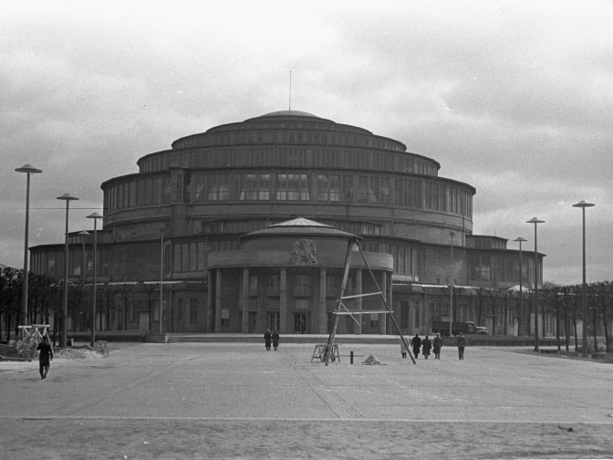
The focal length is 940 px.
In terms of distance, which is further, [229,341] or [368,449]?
[229,341]

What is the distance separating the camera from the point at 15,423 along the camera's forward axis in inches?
729

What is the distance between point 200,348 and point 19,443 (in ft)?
163

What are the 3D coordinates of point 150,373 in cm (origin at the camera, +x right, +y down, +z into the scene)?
(-595, 547, 3555)

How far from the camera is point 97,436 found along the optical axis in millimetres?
16825

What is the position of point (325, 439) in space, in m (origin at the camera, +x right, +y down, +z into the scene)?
(0.34, 3.78, 16.91)

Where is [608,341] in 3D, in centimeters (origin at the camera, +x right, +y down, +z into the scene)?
(2171, 803, 6755)

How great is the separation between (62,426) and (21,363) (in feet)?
81.6

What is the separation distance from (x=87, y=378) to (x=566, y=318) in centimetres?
4784

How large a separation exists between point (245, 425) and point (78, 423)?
332cm

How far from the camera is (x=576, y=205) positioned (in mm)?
55692

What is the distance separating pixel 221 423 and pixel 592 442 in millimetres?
7272

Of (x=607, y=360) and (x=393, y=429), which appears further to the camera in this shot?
(x=607, y=360)

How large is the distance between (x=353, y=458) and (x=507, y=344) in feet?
214

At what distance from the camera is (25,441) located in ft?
53.2

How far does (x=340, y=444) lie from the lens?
16.4 meters

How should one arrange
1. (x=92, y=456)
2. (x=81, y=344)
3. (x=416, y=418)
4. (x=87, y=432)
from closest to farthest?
(x=92, y=456)
(x=87, y=432)
(x=416, y=418)
(x=81, y=344)

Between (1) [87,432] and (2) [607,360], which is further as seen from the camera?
(2) [607,360]

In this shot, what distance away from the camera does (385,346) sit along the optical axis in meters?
73.2

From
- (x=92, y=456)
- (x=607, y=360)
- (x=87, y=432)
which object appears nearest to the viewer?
(x=92, y=456)

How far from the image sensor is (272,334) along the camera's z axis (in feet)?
212

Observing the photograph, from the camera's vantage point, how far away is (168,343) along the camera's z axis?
245 ft

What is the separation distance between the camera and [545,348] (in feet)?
251
